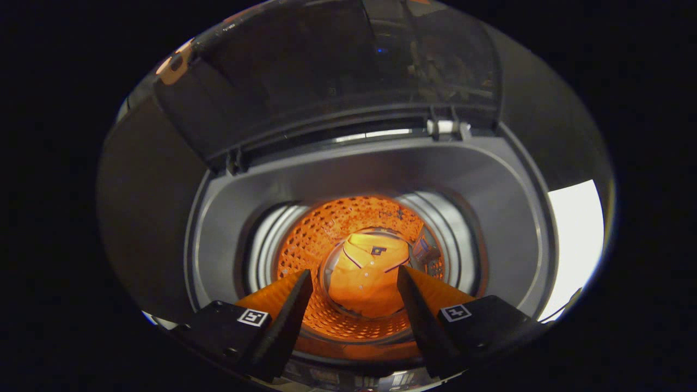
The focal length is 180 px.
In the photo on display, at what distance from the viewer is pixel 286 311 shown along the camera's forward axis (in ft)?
0.249

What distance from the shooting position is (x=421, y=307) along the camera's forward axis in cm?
7.9

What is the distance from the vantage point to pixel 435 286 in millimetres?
102

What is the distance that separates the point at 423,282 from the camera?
0.110m

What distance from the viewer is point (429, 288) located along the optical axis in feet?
0.326
